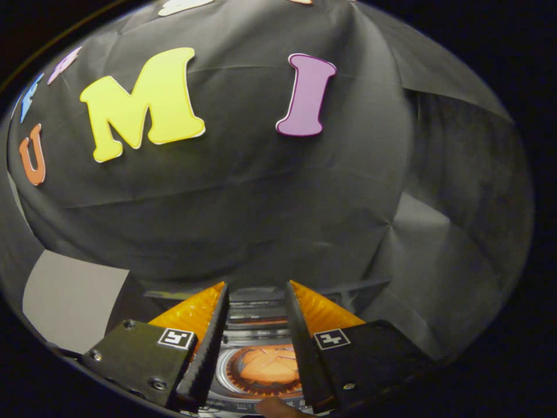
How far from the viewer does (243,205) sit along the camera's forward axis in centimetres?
55.0

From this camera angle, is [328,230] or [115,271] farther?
[328,230]

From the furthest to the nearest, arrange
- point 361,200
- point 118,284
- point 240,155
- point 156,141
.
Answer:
point 361,200, point 240,155, point 156,141, point 118,284

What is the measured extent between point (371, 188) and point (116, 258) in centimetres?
99.1

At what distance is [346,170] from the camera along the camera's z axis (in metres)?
0.540

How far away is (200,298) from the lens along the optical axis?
0.358ft

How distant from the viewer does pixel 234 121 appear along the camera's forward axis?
387 millimetres

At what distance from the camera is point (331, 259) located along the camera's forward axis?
2.353ft

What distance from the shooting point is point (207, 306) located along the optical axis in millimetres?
100

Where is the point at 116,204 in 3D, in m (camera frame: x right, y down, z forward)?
(-0.490, -0.018, 0.408)

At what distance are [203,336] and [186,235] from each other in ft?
1.806

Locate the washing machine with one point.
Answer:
(256, 325)

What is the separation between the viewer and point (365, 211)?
0.579 metres

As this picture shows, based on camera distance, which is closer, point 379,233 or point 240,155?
point 240,155

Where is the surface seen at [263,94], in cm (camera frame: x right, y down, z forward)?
(-2.8, -30.6, 35.7)

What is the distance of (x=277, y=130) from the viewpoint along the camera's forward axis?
0.440 metres

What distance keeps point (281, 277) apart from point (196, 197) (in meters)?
0.537

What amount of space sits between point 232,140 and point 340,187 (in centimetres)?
36.1
